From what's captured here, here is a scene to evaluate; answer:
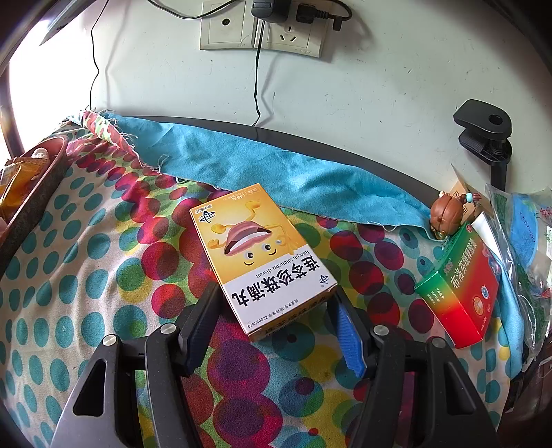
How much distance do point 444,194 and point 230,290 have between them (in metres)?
0.22

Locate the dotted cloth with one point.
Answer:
(86,258)

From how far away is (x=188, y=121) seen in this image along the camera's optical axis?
0.29 meters

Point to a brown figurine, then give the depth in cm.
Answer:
[446, 215], 16.0 cm

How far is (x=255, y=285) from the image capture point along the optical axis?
0.323 ft

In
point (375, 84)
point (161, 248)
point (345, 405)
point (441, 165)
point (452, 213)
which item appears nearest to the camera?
point (345, 405)

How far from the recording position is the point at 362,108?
0.22 meters

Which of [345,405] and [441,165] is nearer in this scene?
[345,405]

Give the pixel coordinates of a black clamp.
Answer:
(486, 134)

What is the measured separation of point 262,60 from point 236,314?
0.942 feet

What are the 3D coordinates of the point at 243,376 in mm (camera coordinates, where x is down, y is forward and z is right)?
(76, 95, -17)

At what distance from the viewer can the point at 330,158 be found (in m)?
0.25

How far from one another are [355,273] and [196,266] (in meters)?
0.11

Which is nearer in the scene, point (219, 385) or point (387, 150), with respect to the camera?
point (219, 385)

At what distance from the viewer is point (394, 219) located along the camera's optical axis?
0.17 m

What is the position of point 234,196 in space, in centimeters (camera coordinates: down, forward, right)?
(-2.5, 13.5, -2.6)

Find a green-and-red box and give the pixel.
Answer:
(462,289)

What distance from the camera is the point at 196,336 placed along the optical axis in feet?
0.24

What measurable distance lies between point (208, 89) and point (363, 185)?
0.854 feet

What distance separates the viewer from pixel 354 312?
87 millimetres

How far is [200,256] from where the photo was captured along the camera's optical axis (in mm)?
139
